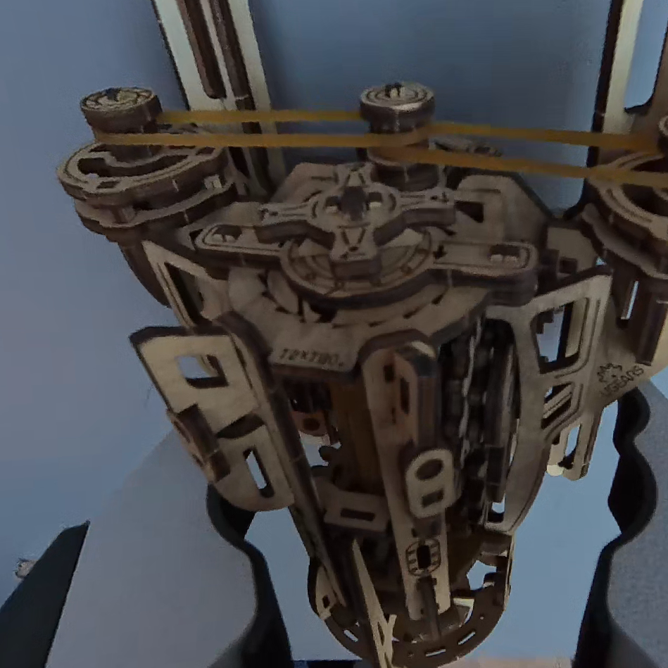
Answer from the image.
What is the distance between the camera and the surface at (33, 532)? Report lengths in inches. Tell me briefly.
The surface at (33, 532) appears at a camera distance of 12.0 in.
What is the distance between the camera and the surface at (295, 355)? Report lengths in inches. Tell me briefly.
The surface at (295, 355) appears at a camera distance of 3.0 in.
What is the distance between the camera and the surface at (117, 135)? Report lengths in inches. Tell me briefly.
The surface at (117, 135) appears at a camera distance of 4.5 in.
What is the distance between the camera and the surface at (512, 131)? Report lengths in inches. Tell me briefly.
The surface at (512, 131) appears at a camera distance of 4.2 in.
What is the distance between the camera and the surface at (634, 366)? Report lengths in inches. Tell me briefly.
The surface at (634, 366) appears at a camera distance of 3.9 in.
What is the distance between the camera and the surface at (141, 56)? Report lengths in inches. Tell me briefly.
The surface at (141, 56) appears at a camera distance of 5.9 in.
